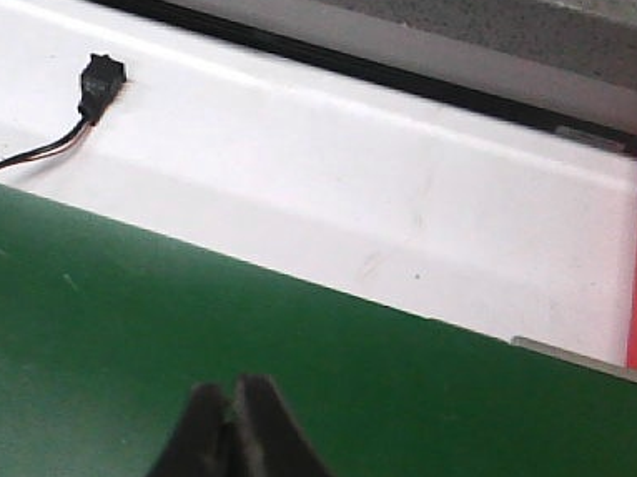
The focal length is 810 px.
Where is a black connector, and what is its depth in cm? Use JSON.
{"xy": [103, 75], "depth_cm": 45.4}
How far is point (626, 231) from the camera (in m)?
0.427
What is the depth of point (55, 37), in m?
0.482
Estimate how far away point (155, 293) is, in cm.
32.4
